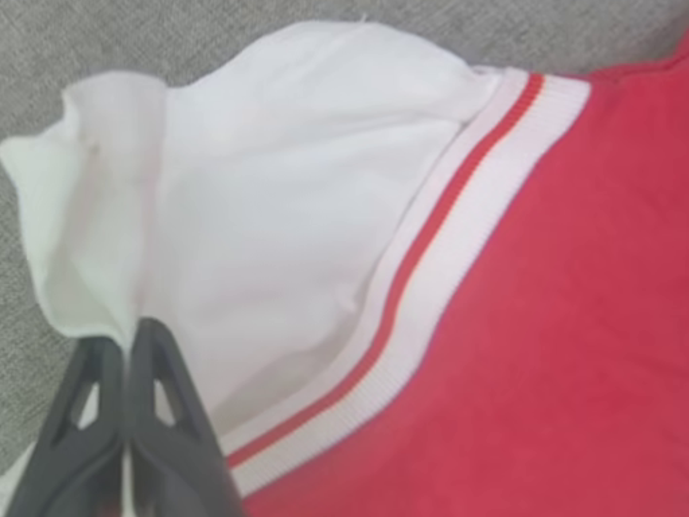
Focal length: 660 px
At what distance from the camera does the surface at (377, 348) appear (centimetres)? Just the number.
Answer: 16.5
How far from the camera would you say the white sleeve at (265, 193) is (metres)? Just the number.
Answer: 0.159
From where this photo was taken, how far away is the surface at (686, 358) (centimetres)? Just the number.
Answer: 18.7
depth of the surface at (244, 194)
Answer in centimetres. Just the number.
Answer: 15.7
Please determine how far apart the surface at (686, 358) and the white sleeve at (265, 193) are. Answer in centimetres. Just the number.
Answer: 11.1
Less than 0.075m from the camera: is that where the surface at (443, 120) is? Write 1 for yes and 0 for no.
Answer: 0
